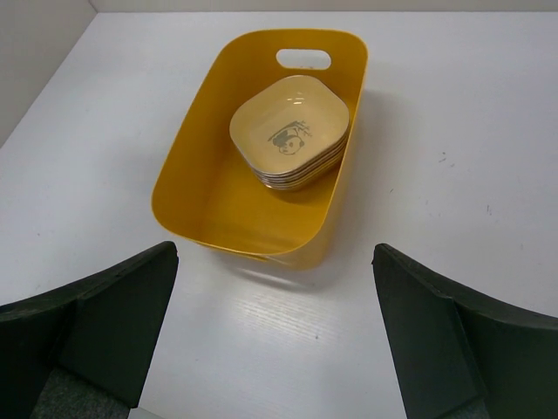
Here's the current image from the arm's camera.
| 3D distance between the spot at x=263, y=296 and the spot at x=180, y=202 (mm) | 158 |
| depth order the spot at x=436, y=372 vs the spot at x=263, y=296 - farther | spot at x=263, y=296 |
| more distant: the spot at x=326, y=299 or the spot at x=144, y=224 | spot at x=144, y=224 |
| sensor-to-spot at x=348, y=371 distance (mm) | 372 |
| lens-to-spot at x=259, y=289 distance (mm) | 433 |
